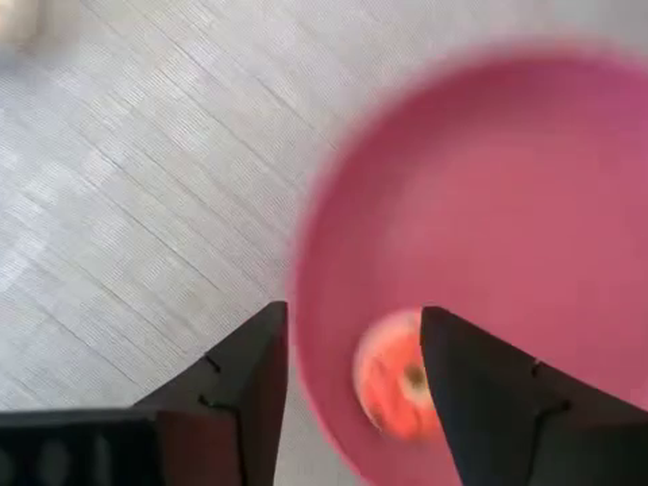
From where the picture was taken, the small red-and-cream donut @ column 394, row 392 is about 17.5 cm away.
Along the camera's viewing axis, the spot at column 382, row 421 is 17.5 cm out.
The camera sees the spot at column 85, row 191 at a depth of 18.3 cm.
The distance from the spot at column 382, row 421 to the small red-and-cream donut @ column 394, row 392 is 1.3 cm.
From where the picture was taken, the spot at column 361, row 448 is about 17.0 cm away.
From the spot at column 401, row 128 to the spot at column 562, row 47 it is 8.7 cm.
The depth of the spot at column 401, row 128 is 16.9 cm.
